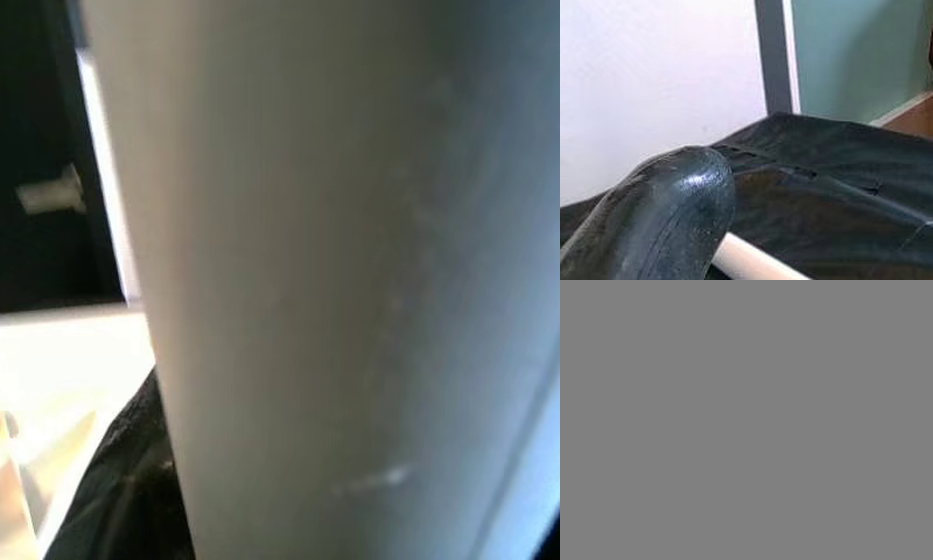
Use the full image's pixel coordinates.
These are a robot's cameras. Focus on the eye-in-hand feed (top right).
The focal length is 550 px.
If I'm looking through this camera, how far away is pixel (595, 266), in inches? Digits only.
2.6

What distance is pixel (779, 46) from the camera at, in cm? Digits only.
107.6

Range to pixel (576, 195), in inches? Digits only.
32.0

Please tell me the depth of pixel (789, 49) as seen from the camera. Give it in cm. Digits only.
109.8

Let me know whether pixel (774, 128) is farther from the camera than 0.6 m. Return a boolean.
true

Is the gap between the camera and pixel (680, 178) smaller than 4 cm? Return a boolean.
false

